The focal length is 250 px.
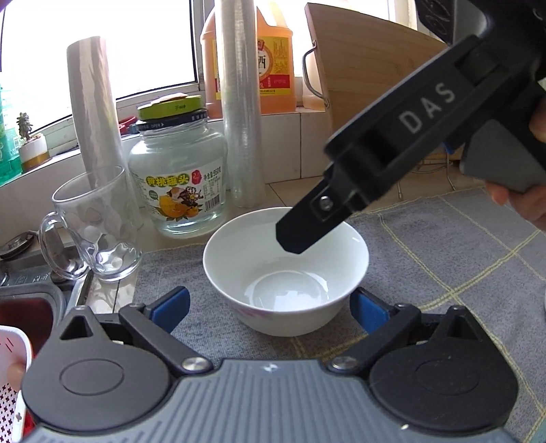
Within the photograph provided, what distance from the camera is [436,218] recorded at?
28.5 cm

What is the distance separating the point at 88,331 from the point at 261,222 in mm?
155

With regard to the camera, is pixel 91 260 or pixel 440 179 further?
pixel 440 179

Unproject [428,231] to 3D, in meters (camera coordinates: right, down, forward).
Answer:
(0.189, 0.002, 0.263)

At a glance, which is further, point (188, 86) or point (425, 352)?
point (188, 86)

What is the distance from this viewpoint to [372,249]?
0.238m

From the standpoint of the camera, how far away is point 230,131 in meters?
0.283

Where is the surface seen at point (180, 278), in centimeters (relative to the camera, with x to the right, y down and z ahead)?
(-8.2, 4.5, 21.9)

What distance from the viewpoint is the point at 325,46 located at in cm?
27.2

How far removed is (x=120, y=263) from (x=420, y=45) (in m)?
0.565

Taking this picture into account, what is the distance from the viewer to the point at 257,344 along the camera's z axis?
0.162 meters

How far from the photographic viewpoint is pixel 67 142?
347 mm

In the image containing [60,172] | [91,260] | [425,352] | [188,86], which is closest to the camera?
[425,352]

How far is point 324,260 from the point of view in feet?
0.637

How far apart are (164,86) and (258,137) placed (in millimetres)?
258

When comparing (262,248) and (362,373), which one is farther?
(262,248)

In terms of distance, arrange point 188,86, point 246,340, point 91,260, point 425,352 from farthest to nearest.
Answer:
point 188,86 → point 91,260 → point 246,340 → point 425,352

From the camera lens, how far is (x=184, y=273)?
225mm

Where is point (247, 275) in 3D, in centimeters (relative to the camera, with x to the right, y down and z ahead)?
(-1.8, 3.7, 19.8)

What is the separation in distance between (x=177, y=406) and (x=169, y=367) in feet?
0.067

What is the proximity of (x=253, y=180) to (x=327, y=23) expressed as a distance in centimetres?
25.8

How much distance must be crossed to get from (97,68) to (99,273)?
22.2 centimetres

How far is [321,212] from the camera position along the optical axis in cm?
9.8
